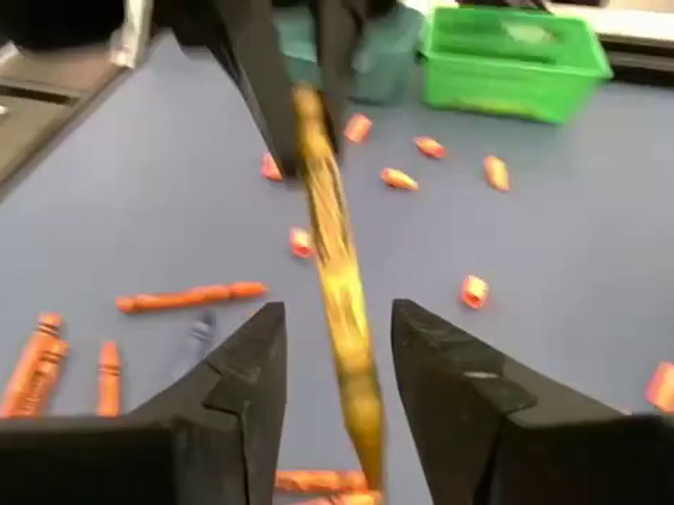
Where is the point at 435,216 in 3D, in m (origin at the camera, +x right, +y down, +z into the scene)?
(0.074, -0.027, 0.355)

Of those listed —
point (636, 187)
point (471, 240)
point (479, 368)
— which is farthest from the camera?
point (636, 187)

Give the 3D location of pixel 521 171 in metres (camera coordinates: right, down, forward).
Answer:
(0.153, -0.067, 0.398)

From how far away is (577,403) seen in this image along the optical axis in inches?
2.52

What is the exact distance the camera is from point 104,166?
1.217 feet

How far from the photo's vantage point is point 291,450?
0.23 m

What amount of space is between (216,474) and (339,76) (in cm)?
10.1

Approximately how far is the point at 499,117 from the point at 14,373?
44.3 cm

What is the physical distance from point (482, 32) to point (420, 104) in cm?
10.9

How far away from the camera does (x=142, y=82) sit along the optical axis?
0.46 m

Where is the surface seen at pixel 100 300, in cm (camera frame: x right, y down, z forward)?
(-15.4, 3.1, 28.3)

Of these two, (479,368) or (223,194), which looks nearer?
(479,368)

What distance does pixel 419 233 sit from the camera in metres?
0.34

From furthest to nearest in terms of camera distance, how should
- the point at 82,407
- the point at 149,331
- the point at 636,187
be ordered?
the point at 636,187 → the point at 149,331 → the point at 82,407

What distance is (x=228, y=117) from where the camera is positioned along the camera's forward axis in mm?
428

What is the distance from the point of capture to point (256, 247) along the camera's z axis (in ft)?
1.06

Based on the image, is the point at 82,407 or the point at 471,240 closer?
the point at 82,407

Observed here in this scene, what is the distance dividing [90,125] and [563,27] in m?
0.47

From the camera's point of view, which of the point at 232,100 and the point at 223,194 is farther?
the point at 232,100

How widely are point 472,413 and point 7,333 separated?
297 millimetres

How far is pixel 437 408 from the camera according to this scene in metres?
0.08

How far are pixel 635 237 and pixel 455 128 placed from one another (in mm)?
170

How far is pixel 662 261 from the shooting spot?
0.34m
